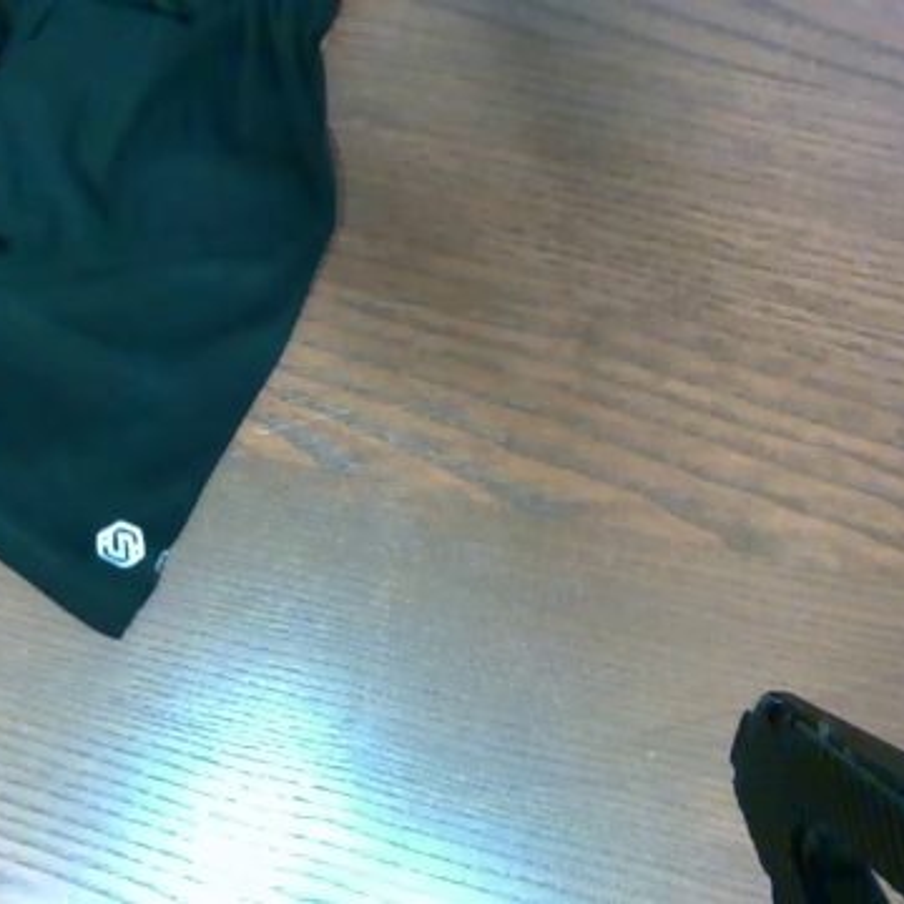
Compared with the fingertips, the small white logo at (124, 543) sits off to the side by 8.8 cm to the left.
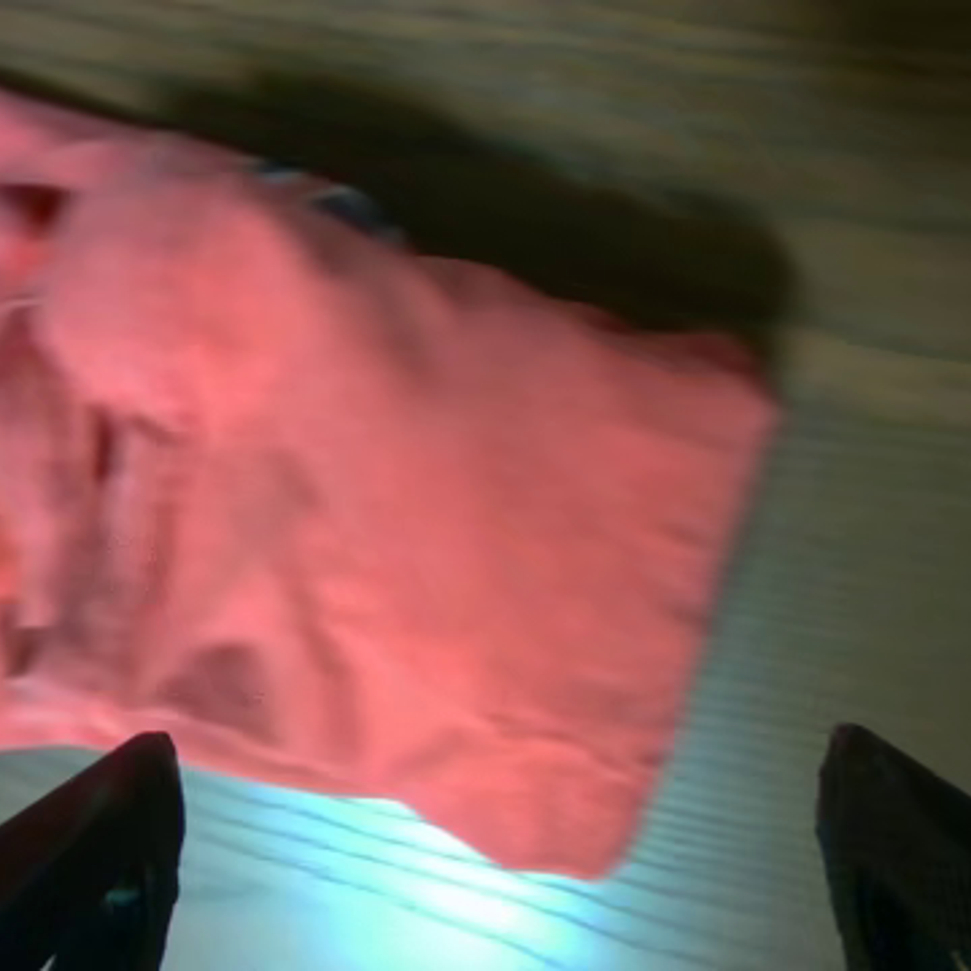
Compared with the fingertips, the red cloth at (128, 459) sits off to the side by 9.1 cm to the left.
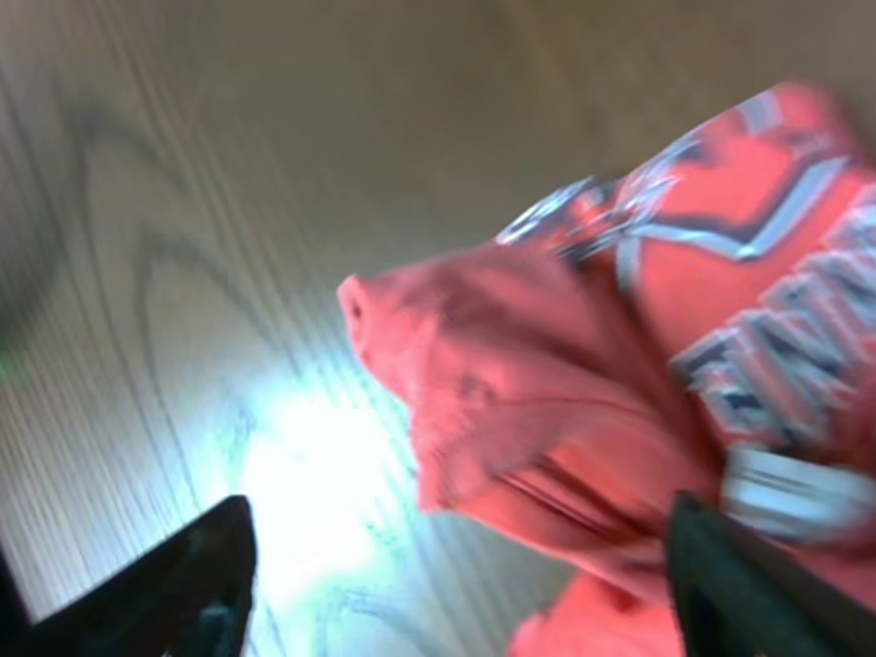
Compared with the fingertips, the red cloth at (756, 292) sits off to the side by 9.0 cm to the right.
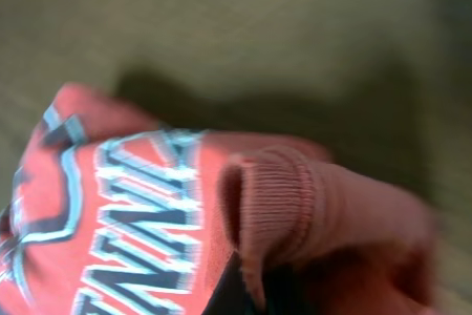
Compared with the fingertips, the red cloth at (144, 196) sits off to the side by 4.6 cm to the left.
